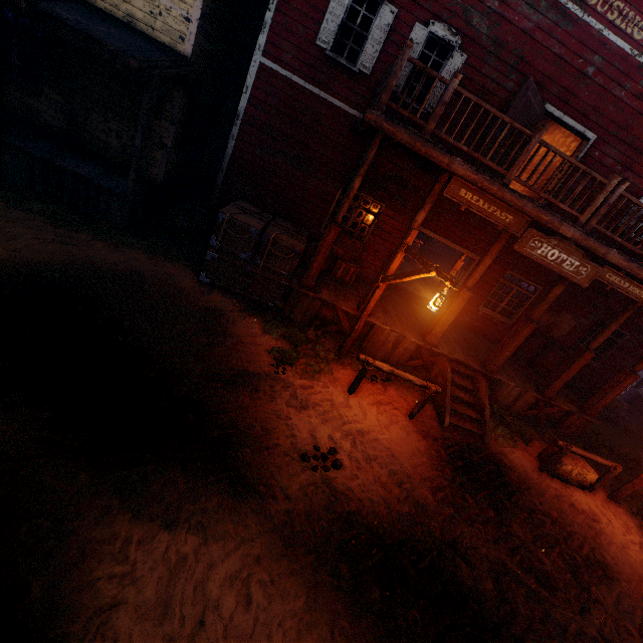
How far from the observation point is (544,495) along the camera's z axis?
22.7 ft

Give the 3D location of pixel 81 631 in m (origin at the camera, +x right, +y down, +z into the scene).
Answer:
(-1.90, 2.46, 2.55)

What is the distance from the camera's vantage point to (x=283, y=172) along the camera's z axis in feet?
30.4

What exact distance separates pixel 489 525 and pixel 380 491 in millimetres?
2150

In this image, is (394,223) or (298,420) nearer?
(298,420)

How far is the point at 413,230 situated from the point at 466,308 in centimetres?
586

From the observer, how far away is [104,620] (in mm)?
2662

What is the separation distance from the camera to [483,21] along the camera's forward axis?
765 centimetres

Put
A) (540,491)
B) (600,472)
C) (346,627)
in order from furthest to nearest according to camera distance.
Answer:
(600,472), (540,491), (346,627)

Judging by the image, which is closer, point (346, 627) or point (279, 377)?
point (346, 627)

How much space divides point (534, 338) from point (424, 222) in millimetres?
5559

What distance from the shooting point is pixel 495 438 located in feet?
26.3

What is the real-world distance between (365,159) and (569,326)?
9755 millimetres

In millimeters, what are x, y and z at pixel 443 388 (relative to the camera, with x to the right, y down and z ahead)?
(2986, 1634, 7863)

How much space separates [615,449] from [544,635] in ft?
29.4

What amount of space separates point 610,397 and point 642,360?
130 centimetres

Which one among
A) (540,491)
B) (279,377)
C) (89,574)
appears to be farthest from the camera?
(540,491)

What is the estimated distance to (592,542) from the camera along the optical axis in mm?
6344

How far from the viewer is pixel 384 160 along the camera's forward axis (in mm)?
9062

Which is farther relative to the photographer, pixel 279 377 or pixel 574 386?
pixel 574 386

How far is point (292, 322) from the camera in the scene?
8.28 meters

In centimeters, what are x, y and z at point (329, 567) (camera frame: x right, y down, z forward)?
(9, 289, 378)

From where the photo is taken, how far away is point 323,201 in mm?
9602
